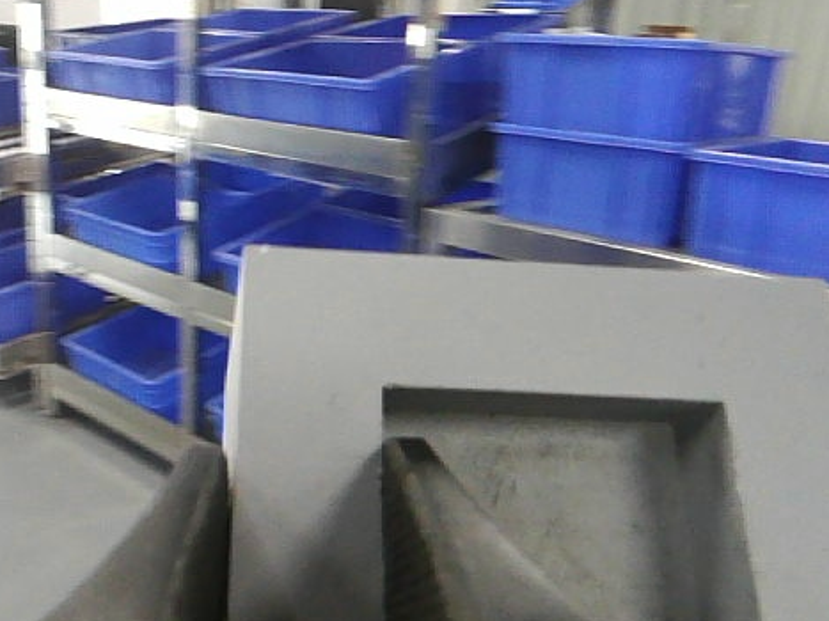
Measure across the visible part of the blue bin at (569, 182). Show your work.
True size ≈ 32.2 cm
Edges: (500, 174), (682, 197)
Size in pixels = √((682 − 500)² + (197 − 174)²) = 183 px
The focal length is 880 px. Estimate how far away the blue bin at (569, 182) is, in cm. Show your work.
Distance = focal length × true size ÷ size in pixels = 880 × 32.2 ÷ 183 = 154.8 cm
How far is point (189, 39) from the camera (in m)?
1.937
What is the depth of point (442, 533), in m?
0.092
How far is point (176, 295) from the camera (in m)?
2.162
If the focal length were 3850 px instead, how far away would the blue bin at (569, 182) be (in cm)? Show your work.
Distance = focal length × true size ÷ size in pixels = 3850 × 32.2 ÷ 183 = 677.4 cm
